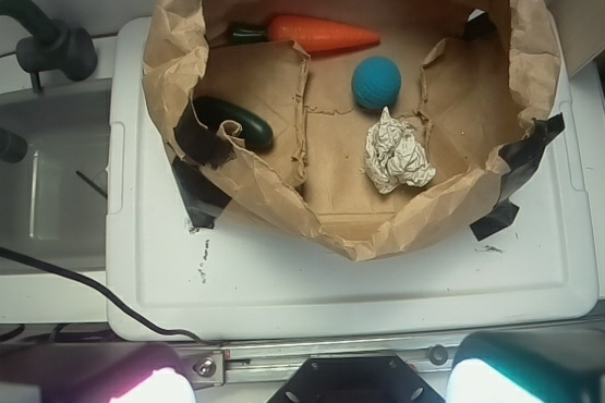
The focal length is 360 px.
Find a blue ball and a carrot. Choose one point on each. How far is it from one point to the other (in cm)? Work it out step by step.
Blue ball: pixel (377, 81), depth ≈ 27.5 cm
Carrot: pixel (321, 34), depth ≈ 29.5 cm
Difference in the image plane ≈ 6.5 cm
Depth difference = 29.5 - 27.5 = 2.0 cm
Total distance = sqrt(difference in the image plane^2 + depth difference^2) = sqrt(6.5^2 + 2.0^2) = 6.8 cm
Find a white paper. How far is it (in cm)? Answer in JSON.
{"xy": [397, 155], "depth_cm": 26.7}
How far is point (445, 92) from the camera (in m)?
0.300
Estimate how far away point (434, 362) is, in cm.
28.2
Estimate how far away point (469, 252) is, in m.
0.289
